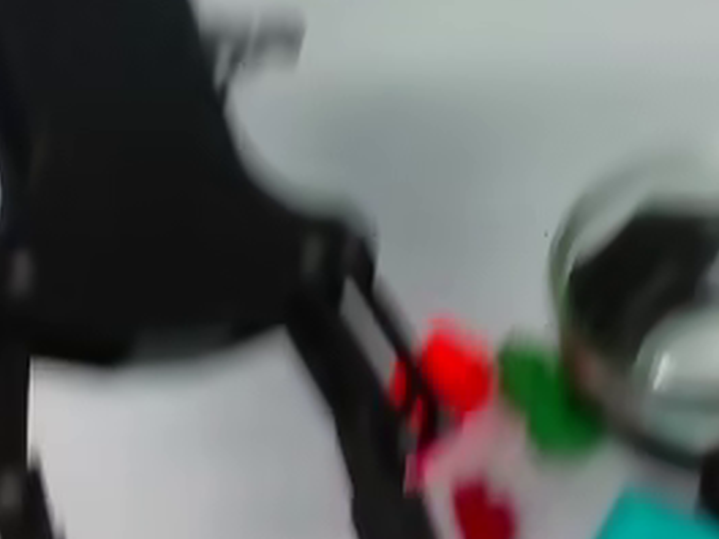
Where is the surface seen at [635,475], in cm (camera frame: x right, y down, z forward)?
(6.5, 4.8, 38.9)

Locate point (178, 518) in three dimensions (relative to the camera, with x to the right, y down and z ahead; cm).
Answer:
(-4.4, 6.1, 40.7)

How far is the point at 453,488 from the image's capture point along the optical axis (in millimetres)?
381

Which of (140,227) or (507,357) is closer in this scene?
(140,227)

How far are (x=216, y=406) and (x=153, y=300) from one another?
144mm

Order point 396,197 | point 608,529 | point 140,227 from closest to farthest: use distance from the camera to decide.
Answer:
point 140,227 → point 608,529 → point 396,197

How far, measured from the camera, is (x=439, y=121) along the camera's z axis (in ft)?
1.53

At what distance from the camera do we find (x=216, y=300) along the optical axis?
287mm

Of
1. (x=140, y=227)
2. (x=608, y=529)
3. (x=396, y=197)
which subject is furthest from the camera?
(x=396, y=197)

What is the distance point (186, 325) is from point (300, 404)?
139 millimetres

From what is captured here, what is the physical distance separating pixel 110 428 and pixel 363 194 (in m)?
0.10

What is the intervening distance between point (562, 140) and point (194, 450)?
0.434 feet

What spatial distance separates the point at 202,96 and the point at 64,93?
26mm

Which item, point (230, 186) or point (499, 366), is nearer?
point (230, 186)

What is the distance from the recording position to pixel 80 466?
1.379ft

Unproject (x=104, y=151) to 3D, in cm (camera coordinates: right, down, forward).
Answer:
(-4.5, -2.1, 29.3)

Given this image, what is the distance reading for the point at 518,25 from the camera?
0.48 meters

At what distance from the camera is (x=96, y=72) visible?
30.2 centimetres

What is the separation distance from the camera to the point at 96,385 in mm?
434

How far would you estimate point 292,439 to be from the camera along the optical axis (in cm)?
41.4

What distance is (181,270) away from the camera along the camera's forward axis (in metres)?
0.29

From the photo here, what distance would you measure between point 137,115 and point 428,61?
19.6cm

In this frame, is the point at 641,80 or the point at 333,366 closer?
the point at 333,366
